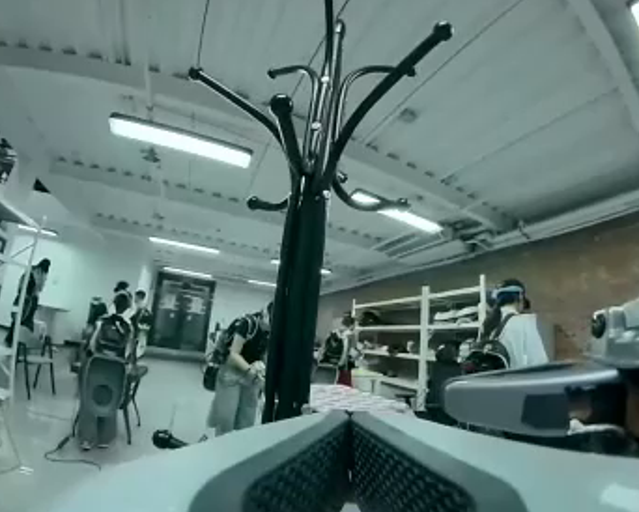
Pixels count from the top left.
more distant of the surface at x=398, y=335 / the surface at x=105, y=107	surface at x=398, y=335
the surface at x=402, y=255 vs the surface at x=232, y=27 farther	surface at x=402, y=255
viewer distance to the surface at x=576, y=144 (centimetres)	188
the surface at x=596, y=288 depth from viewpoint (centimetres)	224
